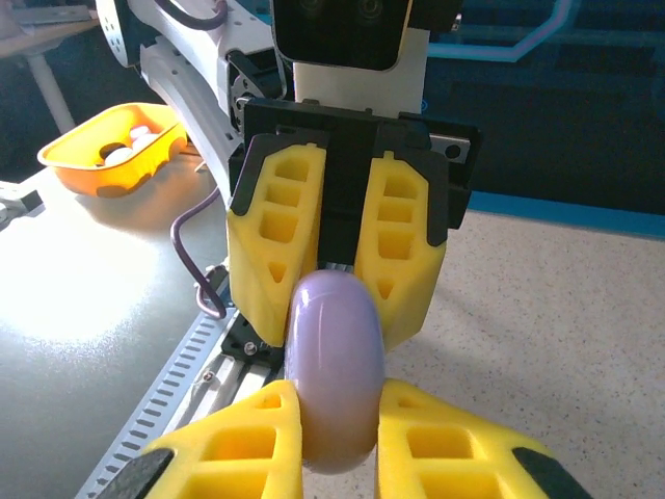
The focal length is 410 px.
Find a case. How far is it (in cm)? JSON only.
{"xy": [335, 374], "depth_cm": 8.1}
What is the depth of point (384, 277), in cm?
10.9
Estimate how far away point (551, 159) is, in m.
0.623
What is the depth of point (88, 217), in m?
0.636
